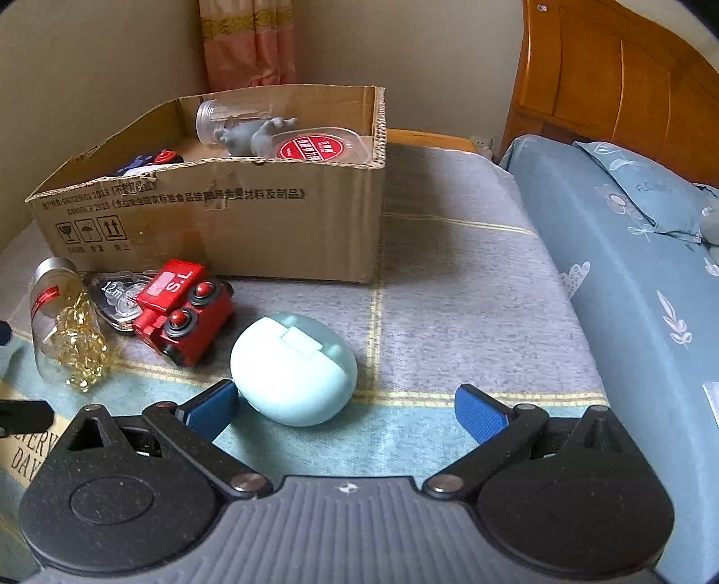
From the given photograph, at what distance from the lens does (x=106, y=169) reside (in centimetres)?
22.6

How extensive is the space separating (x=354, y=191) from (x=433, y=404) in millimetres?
105

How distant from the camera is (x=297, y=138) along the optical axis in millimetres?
212

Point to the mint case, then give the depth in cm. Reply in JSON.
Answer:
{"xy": [295, 368], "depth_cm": 12.1}

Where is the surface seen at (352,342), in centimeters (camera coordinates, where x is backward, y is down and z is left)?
(-17.2, 1.7, -0.1)

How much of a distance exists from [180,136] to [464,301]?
37.6cm

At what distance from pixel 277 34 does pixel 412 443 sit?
0.923m

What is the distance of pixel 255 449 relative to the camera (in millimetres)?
133

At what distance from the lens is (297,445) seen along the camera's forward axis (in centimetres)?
13.5

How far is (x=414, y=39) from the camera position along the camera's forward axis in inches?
31.10

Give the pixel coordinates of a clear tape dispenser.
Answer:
[114,298]

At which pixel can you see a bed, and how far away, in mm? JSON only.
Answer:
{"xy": [629, 269], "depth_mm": 405}

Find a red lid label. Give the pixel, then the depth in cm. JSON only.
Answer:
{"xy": [321, 146], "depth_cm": 20.4}

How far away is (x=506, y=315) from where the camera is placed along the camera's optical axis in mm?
186

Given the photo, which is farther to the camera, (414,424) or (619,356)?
(619,356)

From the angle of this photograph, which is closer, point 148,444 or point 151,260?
point 148,444

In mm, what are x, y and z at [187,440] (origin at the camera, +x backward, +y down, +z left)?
(-70, 32, 40)

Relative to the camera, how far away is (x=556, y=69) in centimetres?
64.0

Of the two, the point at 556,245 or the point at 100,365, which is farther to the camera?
the point at 556,245

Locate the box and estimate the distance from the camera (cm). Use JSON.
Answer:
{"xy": [234, 224], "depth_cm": 16.4}

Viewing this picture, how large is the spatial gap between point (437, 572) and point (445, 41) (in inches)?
47.00

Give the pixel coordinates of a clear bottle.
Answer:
(220, 119)

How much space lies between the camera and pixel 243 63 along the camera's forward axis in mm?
631
